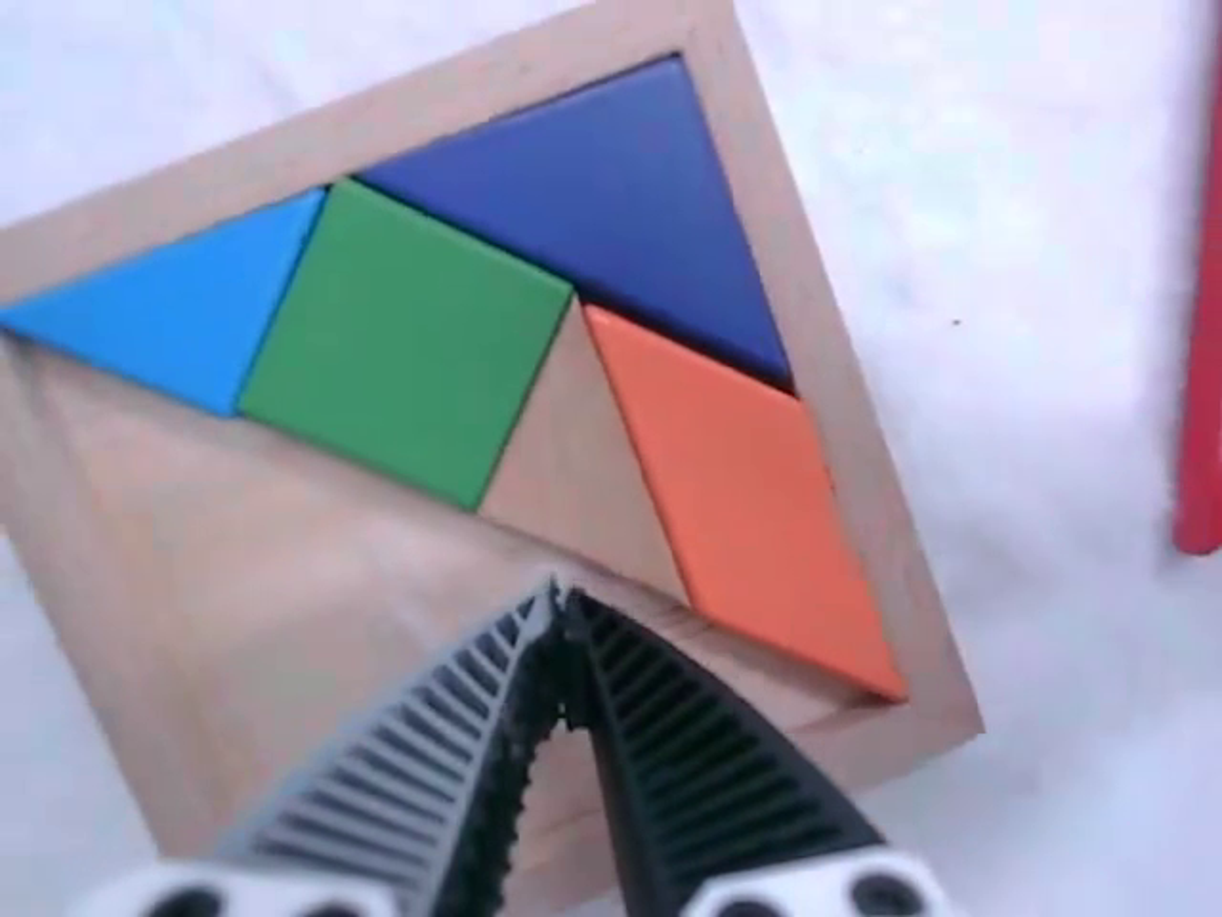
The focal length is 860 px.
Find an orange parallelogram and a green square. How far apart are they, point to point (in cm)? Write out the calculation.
Orange parallelogram: at (736, 497), depth: about 12.7 cm
Green square: at (403, 335), depth: about 12.1 cm
Difference across the image: about 5.3 cm
Depth difference = 12.7 - 12.1 = 0.6 cm
Straight-line distance = sqrt(difference across the image^2 + depth difference^2) = sqrt(5.3^2 + 0.6^2) = 5.3 cm
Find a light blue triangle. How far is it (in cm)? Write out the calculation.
Location: (182, 308)
Edge pixels: (159, 249), (220, 414)
Apparent size = sqrt((220 - 159)^2 + (414 - 249)^2) = 176 px
Real size: about 2.4 cm
Depth = focal length * real size / apparent size = 860 * 2.4 / 176 = 11.7 cm
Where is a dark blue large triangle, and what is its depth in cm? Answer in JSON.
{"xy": [611, 191], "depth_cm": 12.3}
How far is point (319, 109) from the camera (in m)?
0.12
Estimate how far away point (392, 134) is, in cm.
12.2
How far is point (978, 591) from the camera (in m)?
0.14
